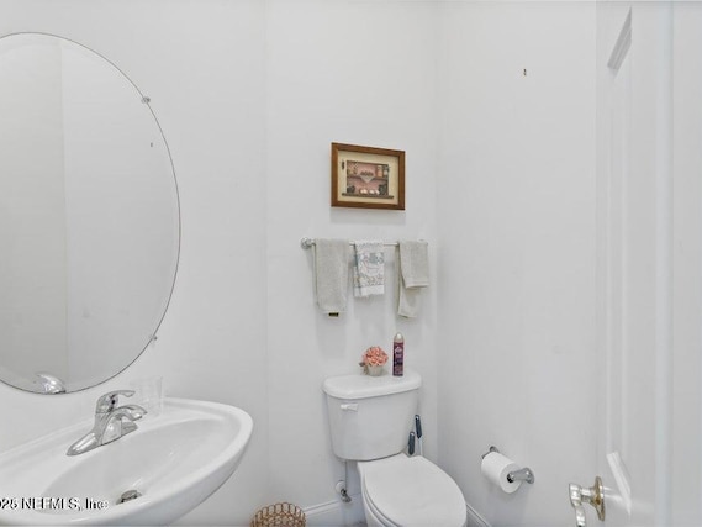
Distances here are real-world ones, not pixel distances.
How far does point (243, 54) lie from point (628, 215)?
149cm

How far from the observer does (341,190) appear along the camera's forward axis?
163 cm

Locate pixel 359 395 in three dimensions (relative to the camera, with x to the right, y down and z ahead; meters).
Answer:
(0.04, 0.55, 1.48)

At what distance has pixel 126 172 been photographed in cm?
119

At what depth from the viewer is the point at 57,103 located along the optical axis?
3.42ft

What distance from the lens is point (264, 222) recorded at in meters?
1.52

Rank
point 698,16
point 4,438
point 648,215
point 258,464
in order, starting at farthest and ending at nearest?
point 258,464 → point 4,438 → point 648,215 → point 698,16

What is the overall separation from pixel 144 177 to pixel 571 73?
1428mm

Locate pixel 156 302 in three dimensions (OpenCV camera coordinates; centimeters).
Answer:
(-67, 14, 126)

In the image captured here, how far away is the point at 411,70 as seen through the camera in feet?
5.85

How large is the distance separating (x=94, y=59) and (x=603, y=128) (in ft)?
4.60

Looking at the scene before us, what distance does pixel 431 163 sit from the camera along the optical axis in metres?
1.83

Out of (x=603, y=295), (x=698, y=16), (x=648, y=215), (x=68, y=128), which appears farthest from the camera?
(x=68, y=128)

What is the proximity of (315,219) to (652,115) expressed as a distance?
1358 millimetres

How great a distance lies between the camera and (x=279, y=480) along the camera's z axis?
1.56 meters

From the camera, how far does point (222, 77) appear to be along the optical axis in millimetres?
1395

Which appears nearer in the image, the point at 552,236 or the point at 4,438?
the point at 4,438

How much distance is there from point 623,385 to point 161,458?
1166mm

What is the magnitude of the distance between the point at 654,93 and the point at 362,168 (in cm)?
140

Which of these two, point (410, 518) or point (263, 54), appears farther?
point (263, 54)

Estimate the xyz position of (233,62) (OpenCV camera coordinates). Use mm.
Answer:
(-458, -793, 1419)

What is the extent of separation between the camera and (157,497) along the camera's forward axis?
2.39ft

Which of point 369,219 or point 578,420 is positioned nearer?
point 578,420
